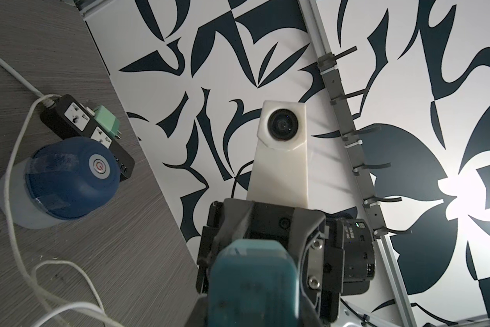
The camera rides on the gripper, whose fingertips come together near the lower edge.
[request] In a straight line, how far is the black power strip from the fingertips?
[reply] 0.429 m from the fingertips.
